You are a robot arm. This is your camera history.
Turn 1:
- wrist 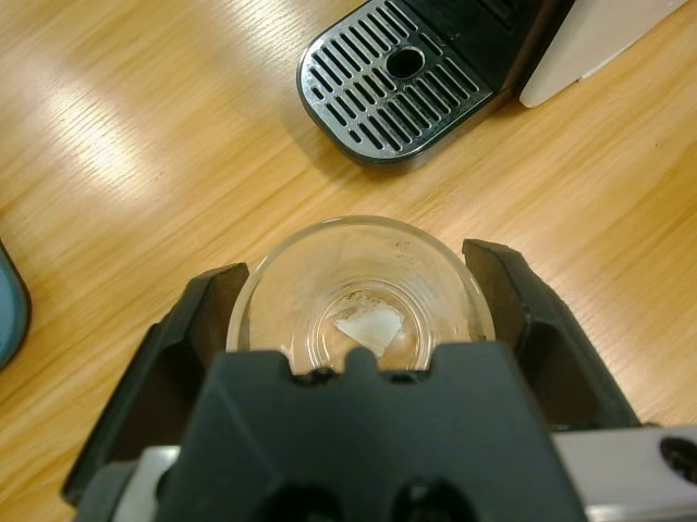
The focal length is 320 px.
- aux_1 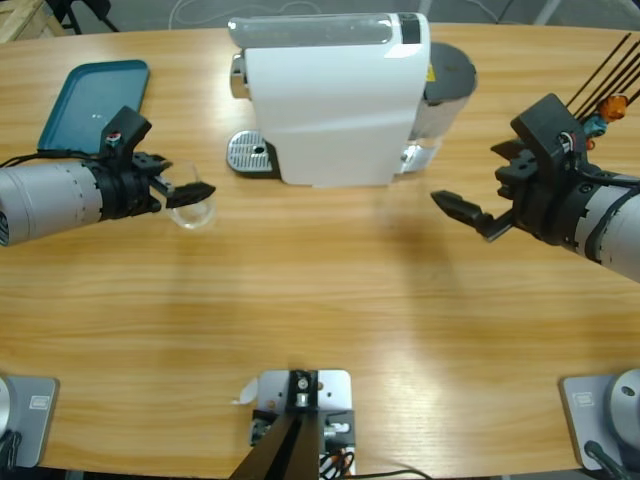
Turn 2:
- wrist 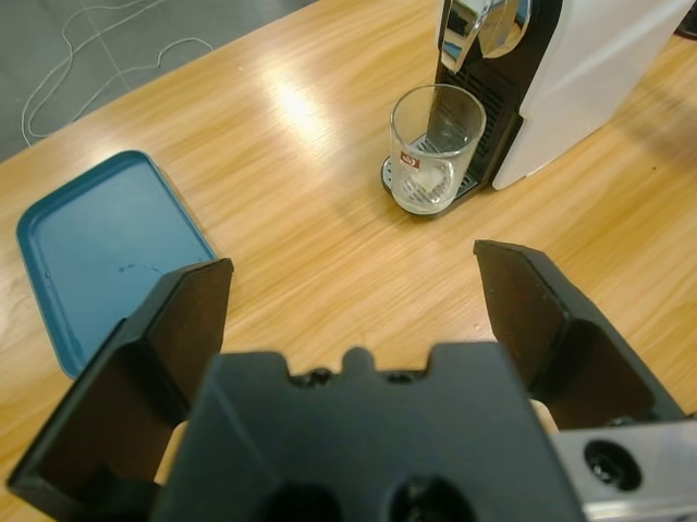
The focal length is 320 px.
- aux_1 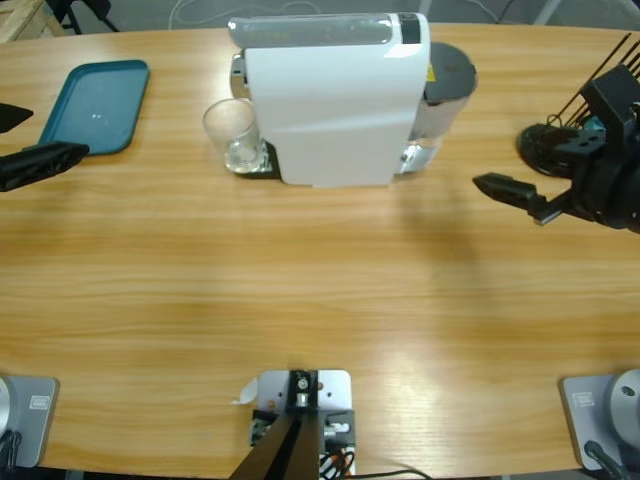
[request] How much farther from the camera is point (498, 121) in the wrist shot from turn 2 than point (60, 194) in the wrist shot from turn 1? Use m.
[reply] 0.071 m
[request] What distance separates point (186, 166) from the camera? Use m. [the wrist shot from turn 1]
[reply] roughly 0.189 m
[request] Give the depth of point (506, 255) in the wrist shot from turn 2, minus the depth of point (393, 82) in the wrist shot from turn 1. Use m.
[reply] -0.059 m
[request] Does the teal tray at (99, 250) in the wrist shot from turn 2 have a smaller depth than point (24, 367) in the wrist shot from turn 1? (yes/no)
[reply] no
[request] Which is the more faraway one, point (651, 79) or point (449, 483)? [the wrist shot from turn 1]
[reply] point (651, 79)
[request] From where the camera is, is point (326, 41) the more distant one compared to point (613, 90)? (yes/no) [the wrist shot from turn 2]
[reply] yes
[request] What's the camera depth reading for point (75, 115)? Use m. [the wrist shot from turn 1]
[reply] roughly 0.198 m
